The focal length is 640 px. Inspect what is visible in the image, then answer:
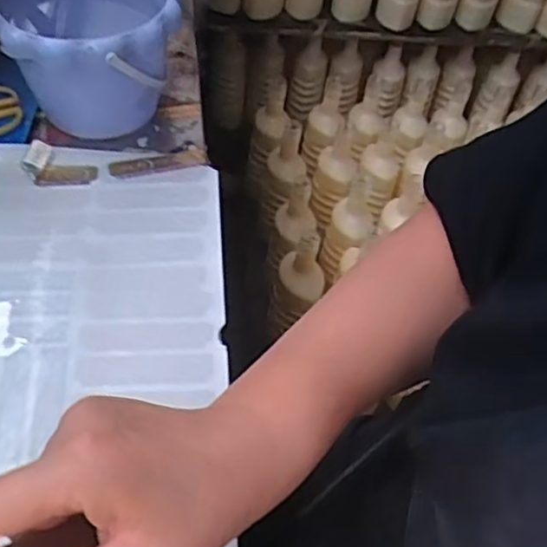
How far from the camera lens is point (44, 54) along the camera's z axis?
1.664 feet

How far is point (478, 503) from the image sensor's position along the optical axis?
24.7 cm

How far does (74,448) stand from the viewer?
241 mm

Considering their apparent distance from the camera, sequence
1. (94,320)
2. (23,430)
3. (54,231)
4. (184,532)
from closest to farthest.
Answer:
(184,532) < (23,430) < (94,320) < (54,231)

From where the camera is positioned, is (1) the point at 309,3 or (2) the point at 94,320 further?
(1) the point at 309,3

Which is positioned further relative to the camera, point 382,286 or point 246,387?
point 382,286

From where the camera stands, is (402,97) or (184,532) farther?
(402,97)

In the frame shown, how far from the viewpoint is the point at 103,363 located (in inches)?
17.69

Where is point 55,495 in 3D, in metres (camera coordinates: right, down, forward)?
(-0.080, 0.081, 0.234)

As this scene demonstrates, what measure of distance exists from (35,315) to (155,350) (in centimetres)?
9.2

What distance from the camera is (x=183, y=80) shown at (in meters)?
0.665

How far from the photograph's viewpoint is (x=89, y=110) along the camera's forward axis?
1.871 ft

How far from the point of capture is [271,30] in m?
1.242

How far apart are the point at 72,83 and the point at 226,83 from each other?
884 mm

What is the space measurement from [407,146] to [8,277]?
0.905m

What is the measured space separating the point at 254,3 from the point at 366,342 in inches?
44.12

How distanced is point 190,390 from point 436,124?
2.784 ft

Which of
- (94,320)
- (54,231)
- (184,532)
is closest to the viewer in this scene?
(184,532)

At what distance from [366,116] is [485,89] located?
1.012 ft

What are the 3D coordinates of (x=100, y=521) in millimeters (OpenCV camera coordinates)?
(-66, 94, 243)

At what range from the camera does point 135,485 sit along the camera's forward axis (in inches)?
9.56

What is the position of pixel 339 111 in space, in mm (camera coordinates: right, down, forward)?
(129, -317, 1275)

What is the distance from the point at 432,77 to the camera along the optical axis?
1.408m
